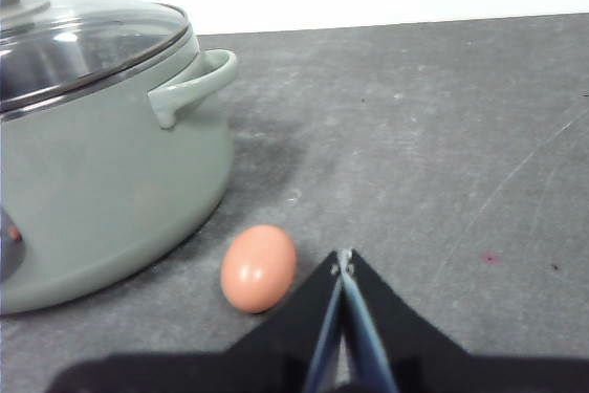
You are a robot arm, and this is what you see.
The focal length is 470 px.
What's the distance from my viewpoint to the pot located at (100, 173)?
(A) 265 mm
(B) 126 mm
A

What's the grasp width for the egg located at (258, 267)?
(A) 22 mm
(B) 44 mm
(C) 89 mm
B

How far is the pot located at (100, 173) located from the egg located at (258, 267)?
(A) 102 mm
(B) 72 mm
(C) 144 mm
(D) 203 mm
A

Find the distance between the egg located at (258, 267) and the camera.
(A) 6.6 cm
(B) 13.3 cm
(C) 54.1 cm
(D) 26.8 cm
D

